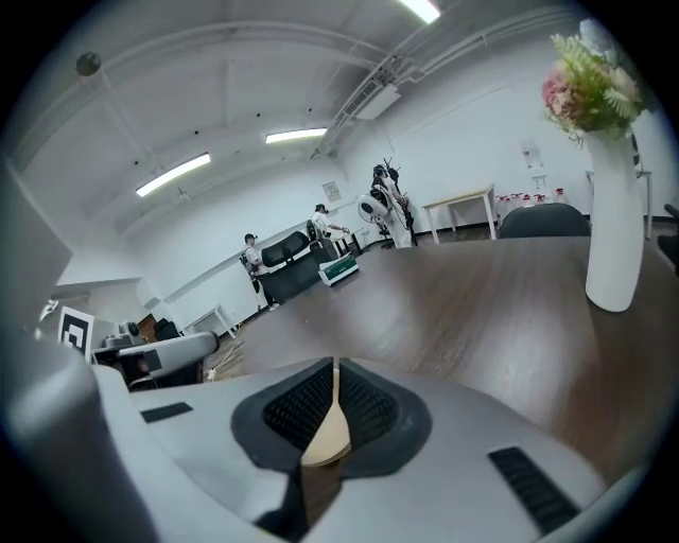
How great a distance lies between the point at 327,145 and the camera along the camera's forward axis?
332.5cm

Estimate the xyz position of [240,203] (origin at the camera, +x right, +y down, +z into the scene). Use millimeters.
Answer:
(-2111, -1575, 2929)

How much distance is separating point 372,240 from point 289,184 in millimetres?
2590

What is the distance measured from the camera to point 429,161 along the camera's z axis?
226.4 cm

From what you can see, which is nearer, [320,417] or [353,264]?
[320,417]

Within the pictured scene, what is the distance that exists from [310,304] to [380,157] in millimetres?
3710

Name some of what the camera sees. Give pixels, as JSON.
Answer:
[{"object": "bowl", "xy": [327, 440]}]

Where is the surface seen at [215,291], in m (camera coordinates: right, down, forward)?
(-2.515, 0.290, 2.796)

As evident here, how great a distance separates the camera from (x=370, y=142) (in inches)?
113.89

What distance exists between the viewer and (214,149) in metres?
1.914

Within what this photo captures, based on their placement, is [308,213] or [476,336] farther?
[308,213]

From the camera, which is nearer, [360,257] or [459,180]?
[360,257]

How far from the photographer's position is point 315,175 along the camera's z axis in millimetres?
3642

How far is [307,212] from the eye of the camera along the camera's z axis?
362.1 cm

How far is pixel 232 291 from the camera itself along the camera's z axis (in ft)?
9.724

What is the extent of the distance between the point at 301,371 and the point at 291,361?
0.932ft

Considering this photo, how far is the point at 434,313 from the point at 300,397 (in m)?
0.271

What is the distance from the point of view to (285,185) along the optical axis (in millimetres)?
3344
